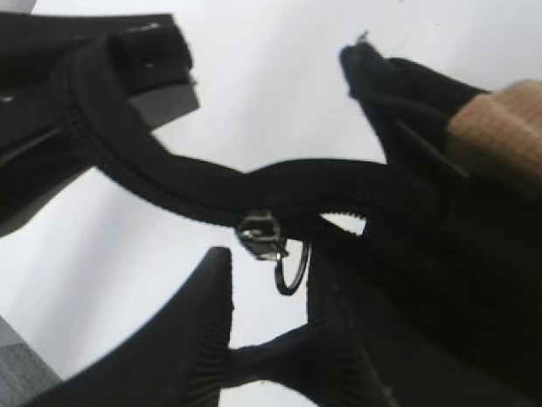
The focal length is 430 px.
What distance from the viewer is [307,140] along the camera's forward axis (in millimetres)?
310

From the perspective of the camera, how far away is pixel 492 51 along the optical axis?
26.1 cm

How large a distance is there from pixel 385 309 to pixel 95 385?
0.053 m

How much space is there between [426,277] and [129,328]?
318 mm

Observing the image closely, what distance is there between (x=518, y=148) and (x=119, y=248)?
34.5 centimetres

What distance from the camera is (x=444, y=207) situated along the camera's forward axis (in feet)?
0.340

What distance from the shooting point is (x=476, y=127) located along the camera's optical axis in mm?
99

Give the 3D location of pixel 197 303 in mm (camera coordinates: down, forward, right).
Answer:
(20, 88, -15)

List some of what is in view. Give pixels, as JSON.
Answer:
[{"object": "ring", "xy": [260, 233]}]

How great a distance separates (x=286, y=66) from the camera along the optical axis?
323 mm

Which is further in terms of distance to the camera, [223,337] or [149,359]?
[223,337]

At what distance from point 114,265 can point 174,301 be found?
12.42 inches

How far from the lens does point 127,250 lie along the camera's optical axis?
37.6 cm

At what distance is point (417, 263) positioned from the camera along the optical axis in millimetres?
105

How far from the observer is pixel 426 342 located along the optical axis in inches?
2.92

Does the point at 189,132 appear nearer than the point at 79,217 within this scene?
Yes

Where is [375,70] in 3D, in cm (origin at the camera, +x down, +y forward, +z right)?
(-3.6, 11.4, 2.8)

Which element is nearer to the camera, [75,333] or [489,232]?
[489,232]
